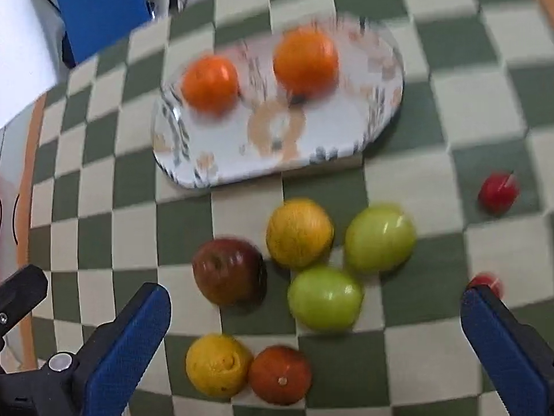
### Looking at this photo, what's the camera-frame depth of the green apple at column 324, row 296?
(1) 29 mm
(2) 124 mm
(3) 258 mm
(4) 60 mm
(3)

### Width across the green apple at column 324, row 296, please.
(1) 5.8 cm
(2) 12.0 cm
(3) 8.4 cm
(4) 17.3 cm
(1)

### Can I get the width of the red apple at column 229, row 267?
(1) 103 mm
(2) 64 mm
(2)

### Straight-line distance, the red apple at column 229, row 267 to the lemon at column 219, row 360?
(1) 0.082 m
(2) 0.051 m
(1)

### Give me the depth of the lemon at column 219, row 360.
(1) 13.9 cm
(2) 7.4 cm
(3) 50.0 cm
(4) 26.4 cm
(4)

